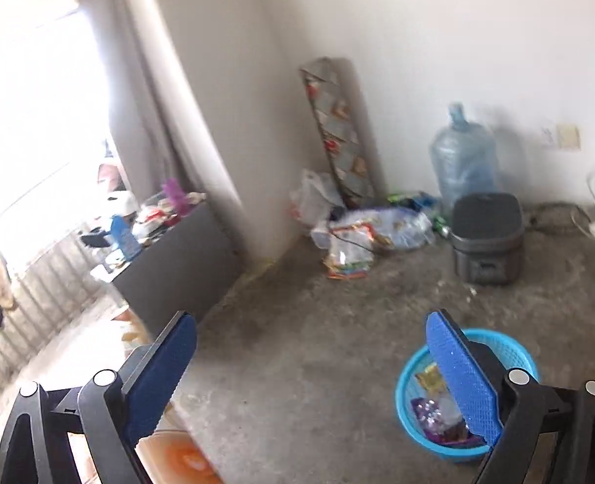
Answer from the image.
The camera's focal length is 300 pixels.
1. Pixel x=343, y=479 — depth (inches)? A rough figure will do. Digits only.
20
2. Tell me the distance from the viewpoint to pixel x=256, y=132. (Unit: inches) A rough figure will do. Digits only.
52
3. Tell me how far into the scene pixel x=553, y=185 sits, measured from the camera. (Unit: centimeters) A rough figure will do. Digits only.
89
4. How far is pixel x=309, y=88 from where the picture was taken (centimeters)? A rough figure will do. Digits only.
121
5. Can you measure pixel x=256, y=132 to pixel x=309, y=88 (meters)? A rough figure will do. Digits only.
0.32
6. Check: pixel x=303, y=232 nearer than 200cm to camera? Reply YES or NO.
YES
